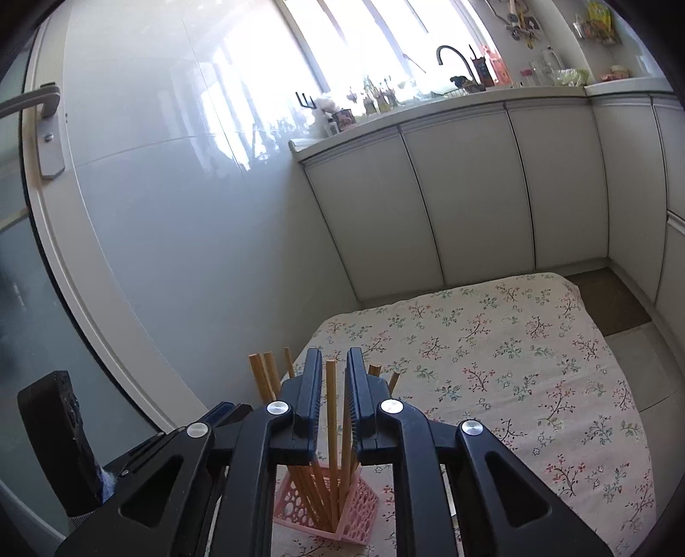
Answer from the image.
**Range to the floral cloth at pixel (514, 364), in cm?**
around 32 cm

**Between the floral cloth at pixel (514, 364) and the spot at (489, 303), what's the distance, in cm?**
around 16 cm

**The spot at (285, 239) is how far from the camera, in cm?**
around 81 cm

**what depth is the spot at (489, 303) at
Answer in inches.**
around 18 in

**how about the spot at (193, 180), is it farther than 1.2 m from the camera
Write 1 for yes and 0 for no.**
0

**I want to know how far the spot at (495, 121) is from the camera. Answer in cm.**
around 62 cm

